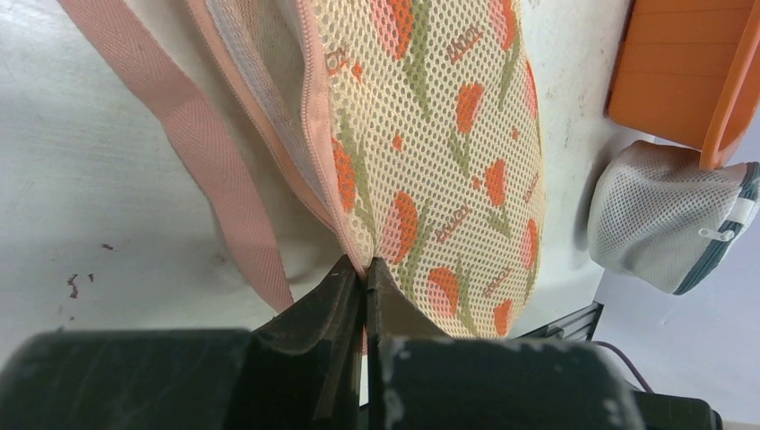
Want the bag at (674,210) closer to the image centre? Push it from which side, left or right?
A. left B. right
B
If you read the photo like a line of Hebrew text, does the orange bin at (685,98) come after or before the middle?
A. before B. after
A
